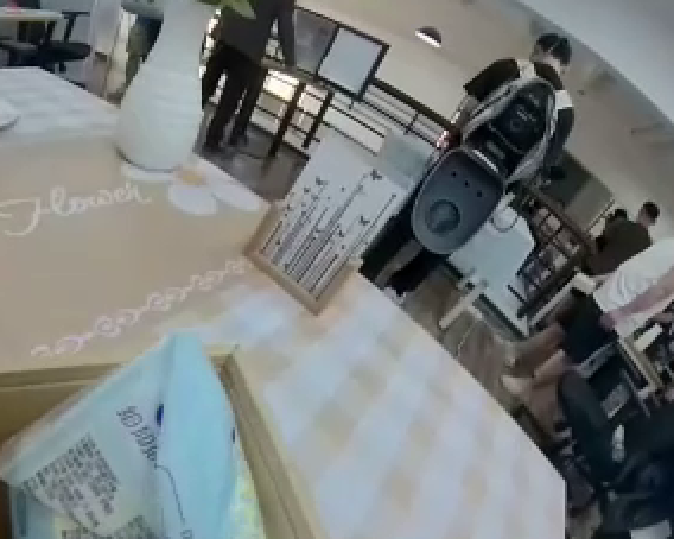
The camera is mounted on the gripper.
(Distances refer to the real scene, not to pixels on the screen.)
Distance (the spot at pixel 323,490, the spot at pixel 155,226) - 28.8 centimeters
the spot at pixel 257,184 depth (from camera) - 281.6 centimeters
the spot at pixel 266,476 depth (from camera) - 11.9 centimeters
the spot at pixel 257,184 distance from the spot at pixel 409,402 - 267.7 centimeters
